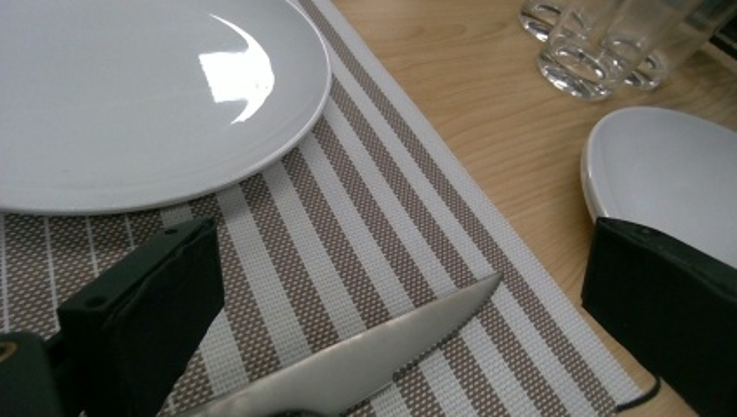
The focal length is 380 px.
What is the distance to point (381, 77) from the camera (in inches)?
9.60

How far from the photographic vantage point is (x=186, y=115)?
7.28 inches

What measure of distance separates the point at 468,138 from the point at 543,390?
0.140m

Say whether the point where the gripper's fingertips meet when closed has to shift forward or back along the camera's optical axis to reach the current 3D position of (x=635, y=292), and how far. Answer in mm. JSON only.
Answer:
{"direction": "back", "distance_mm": 36}

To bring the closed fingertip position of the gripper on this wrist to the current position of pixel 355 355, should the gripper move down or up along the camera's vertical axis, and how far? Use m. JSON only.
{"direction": "down", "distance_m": 0.046}

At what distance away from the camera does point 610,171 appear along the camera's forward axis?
8.49 inches

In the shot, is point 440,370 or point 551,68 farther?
point 551,68

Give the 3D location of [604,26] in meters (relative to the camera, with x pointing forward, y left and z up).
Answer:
(0.247, -0.156, 0.120)

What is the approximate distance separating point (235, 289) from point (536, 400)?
4.81 inches

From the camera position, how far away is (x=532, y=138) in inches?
9.57

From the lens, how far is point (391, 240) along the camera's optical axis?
17.1 centimetres

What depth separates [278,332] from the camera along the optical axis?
0.449 feet

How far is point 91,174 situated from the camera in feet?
0.491

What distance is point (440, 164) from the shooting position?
0.208 metres

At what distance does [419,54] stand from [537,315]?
19.3 centimetres

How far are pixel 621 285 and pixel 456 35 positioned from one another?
0.886 ft

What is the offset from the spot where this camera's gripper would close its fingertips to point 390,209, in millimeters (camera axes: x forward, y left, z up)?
(68, -1, 7)

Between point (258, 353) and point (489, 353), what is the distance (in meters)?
0.089

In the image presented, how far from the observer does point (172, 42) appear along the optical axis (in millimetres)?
213

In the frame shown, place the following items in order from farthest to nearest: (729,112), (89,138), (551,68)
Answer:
(729,112)
(551,68)
(89,138)

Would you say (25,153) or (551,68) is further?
(551,68)

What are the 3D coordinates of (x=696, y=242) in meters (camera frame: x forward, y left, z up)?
(0.214, -0.188, -0.020)

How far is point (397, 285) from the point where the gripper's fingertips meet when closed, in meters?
0.052

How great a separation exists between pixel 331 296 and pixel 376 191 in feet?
0.195

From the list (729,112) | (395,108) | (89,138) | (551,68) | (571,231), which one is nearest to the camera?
(89,138)

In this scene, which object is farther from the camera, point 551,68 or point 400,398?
point 551,68

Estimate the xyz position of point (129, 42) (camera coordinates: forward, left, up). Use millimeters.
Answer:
(205, 130, 91)
